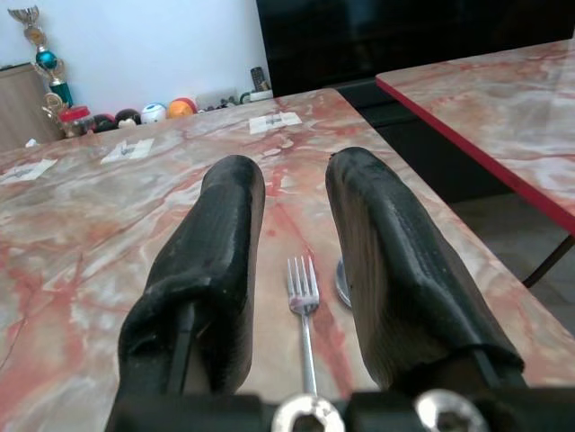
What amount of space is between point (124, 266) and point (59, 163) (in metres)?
0.47

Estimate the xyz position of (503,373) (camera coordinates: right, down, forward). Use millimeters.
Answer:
(38, 29, 64)

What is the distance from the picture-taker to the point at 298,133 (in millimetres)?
609

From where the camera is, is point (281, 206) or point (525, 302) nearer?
point (525, 302)

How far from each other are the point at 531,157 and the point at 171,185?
1.418ft

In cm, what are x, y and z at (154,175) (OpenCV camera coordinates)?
(-19.9, -5.3, 54.3)

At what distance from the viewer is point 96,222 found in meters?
0.43

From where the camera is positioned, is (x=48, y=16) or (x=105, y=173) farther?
(x=48, y=16)

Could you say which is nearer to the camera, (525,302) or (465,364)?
(465,364)

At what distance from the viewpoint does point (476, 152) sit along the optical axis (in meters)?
0.43

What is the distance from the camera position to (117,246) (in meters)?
0.38

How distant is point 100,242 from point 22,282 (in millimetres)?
75

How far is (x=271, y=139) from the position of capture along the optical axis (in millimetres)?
608

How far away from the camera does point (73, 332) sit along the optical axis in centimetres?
27.7

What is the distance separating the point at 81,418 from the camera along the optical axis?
21.3cm

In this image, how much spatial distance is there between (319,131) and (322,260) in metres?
0.35

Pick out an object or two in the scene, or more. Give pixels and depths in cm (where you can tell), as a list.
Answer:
- fork (304, 310): 25.8 cm
- spoon (341, 282)

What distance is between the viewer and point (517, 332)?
0.22m
